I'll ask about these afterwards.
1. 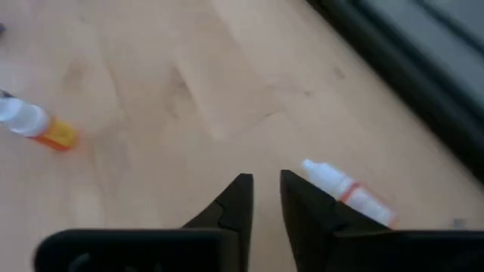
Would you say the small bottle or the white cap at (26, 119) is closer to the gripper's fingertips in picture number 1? the small bottle
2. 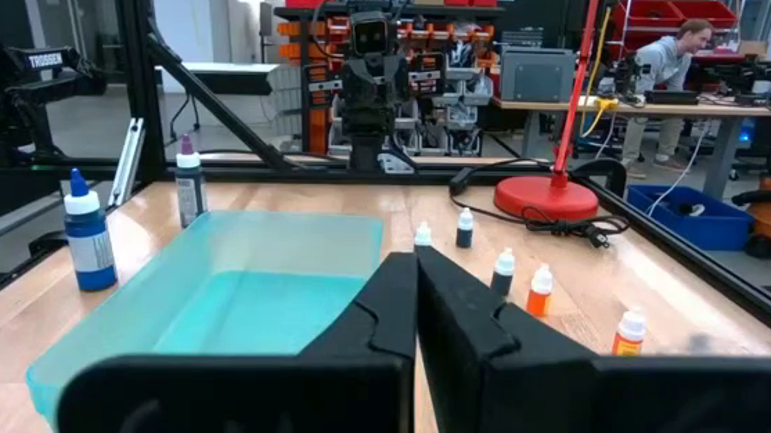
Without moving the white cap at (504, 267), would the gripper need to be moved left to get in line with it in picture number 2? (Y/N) N
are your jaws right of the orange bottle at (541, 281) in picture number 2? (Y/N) N
